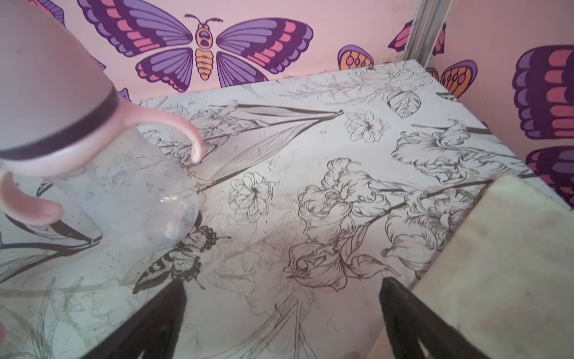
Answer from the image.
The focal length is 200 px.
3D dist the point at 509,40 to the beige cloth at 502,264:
0.262 m
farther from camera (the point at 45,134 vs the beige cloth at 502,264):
the beige cloth at 502,264
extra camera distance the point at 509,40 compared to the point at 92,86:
0.139 m
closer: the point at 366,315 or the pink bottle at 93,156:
the pink bottle at 93,156
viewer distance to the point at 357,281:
0.165 m
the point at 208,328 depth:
0.158 m
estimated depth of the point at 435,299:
0.145 m
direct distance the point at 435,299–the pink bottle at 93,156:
0.240 m
